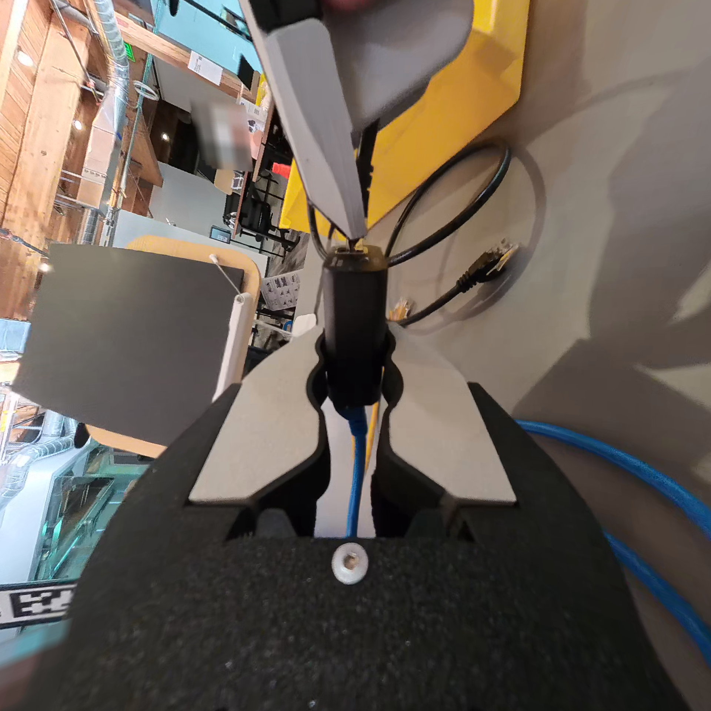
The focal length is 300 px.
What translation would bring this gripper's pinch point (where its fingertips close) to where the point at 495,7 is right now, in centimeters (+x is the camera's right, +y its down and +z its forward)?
(7.9, -18.3, 2.2)

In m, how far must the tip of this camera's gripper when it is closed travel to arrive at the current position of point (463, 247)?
0.138

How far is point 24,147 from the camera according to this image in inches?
149.11

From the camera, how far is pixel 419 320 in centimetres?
25.7

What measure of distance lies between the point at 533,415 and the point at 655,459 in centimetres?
4.8

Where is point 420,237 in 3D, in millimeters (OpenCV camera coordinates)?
(61, -111, 280)

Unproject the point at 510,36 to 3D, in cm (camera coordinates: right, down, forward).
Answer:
(9.1, -18.7, 17.5)

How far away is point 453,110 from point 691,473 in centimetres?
24.0

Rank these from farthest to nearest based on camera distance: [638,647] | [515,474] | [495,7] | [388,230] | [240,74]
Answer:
1. [240,74]
2. [388,230]
3. [495,7]
4. [515,474]
5. [638,647]

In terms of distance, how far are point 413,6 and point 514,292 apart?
14.0cm

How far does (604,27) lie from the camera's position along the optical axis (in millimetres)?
159

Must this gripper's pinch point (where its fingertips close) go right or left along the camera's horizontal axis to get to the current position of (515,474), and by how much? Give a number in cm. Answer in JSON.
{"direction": "right", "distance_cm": 3.7}

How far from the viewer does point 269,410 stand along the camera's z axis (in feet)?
0.276

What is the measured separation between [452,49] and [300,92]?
0.146ft

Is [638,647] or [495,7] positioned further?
[495,7]

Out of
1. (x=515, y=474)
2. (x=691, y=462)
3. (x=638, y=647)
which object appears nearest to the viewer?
(x=638, y=647)

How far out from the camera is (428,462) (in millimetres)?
69

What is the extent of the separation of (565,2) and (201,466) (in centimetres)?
31.6

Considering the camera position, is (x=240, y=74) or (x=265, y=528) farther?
(x=240, y=74)

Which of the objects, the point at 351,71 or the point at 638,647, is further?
the point at 351,71

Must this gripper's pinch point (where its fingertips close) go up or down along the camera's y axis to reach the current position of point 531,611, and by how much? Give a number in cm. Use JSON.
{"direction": "down", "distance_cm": 4.7}

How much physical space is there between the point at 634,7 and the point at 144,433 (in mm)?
628

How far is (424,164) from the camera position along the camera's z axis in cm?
26.4

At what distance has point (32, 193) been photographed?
384.1 centimetres

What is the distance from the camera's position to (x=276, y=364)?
0.102 metres

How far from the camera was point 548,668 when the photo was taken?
0.039 metres

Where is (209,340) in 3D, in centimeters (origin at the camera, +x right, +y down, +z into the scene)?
(-22.0, -2.3, 45.0)
